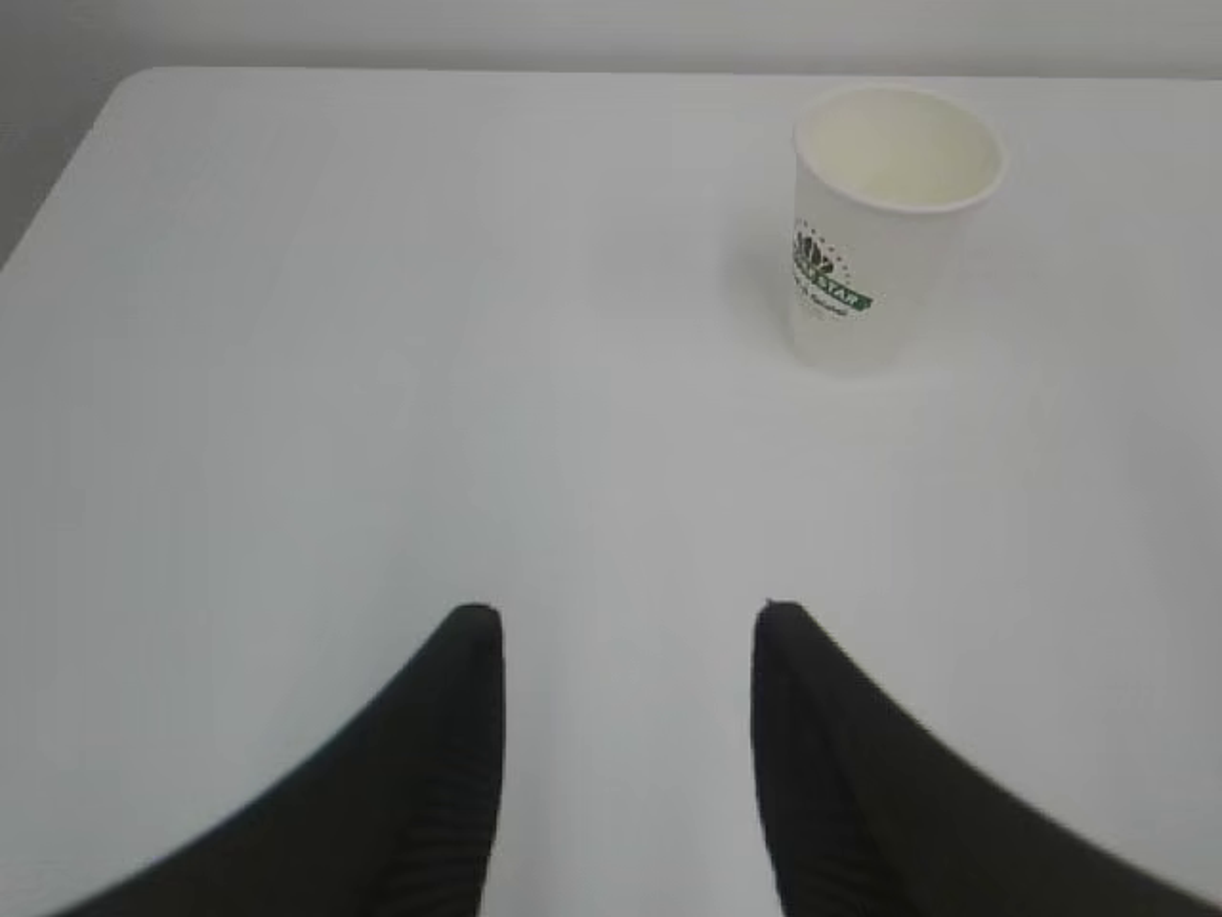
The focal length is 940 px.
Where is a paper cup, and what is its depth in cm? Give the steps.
Position in the image: (898, 163)
Opposite edges: (895, 351), (901, 86)
Size in the image = sqrt((901 - 895)**2 + (351 - 86)**2) = 265 px
True size ~ 11.9 cm
Depth = focal length * true size / size in the image = 940 * 11.9 / 265 = 42.2 cm
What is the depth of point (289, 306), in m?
0.494
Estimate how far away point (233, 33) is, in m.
0.636
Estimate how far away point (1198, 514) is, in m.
0.420
